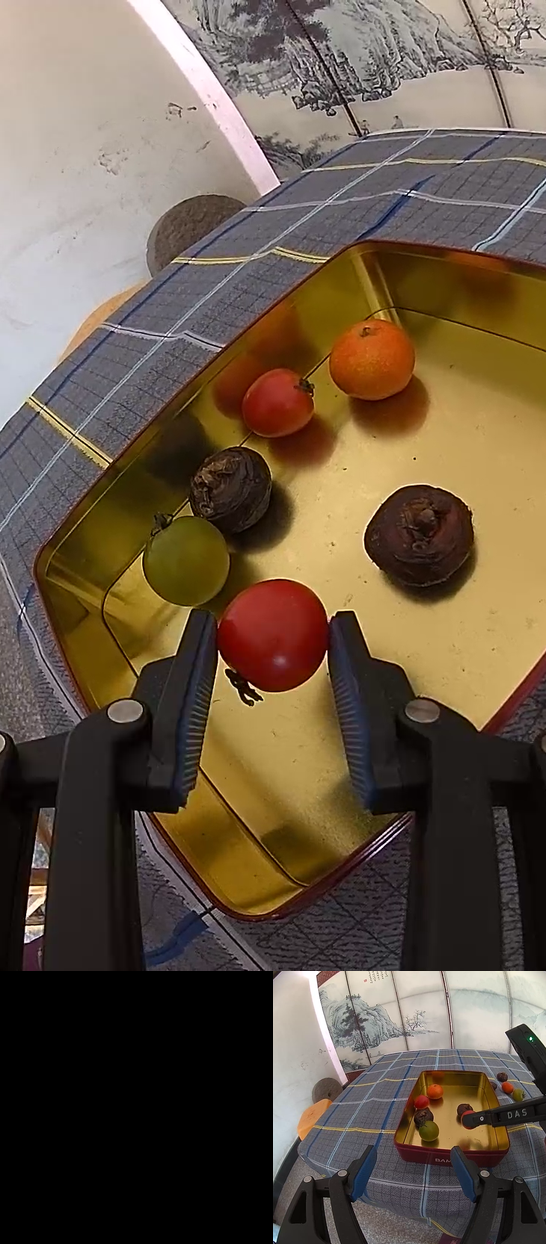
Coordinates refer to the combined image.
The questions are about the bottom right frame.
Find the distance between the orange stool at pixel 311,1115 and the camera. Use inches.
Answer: It's about 27.5 in away.
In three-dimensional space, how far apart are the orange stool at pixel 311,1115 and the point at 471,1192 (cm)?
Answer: My estimate is 95.7 cm.
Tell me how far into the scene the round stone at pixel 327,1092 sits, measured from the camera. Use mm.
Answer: Maybe 1390 mm.
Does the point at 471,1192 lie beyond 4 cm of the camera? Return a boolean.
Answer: true
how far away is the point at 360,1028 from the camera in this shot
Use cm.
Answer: 116.1 cm.
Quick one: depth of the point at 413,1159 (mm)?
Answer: 195 mm or so.
